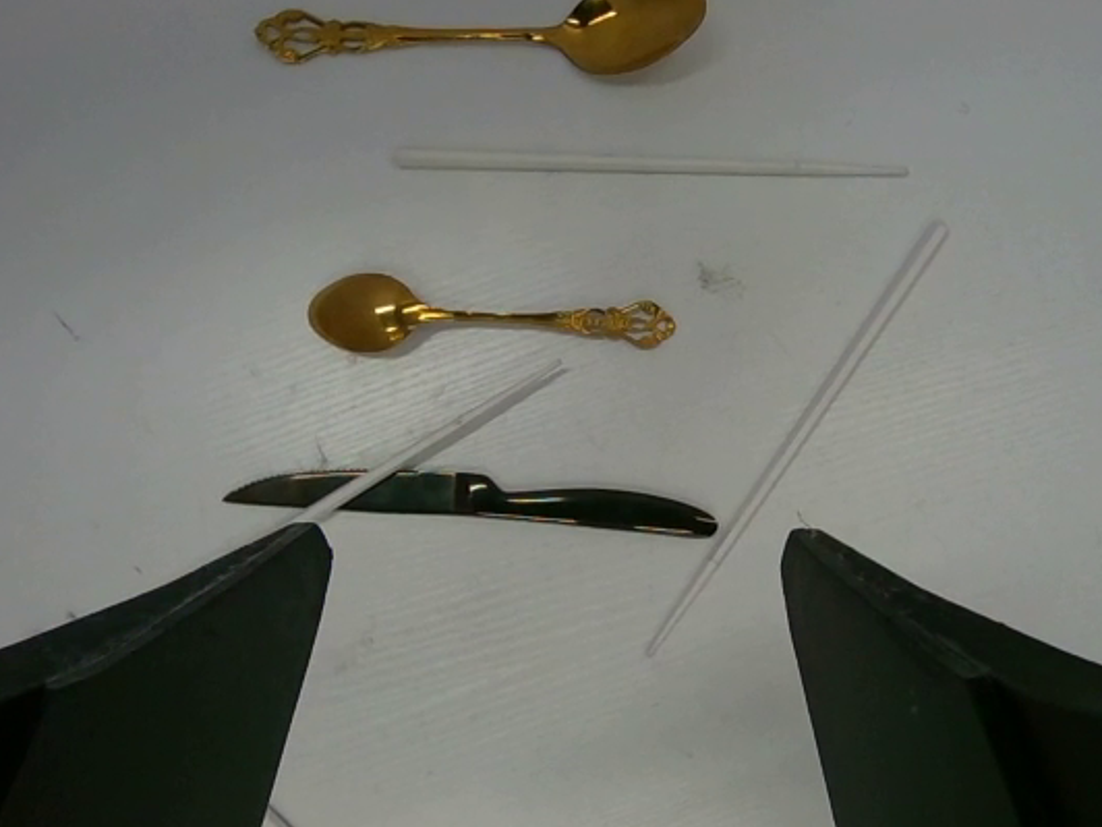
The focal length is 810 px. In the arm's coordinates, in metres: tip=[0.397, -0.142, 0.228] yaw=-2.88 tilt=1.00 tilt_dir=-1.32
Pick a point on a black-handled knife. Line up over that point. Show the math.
Black-handled knife: pixel (552, 504)
Spot straight below the gripper: (564, 547)
Error right in the image ≈ -0.006 m
Error up in the image ≈ 0.018 m
Image right, in the arm's axes = (cos(yaw), sin(yaw)) = (cos(-2.88), sin(-2.88)) = (-0.966, -0.259)
Image up, in the arm's axes = (-sin(yaw), cos(yaw)) = (0.259, -0.966)
Move = error right × image right + error up × image up = -0.006 × (-0.966, -0.259) + 0.018 × (0.259, -0.966) = (0.010, -0.016) m
New position = tip + move = (0.397, -0.142) + (0.010, -0.016) = (0.407, -0.158) m
Distance to move = √(0.010² + (-0.016)²) = 0.019 m
Lined up before the move (within 0.02 m)? 0.019 < 0.02, so yes
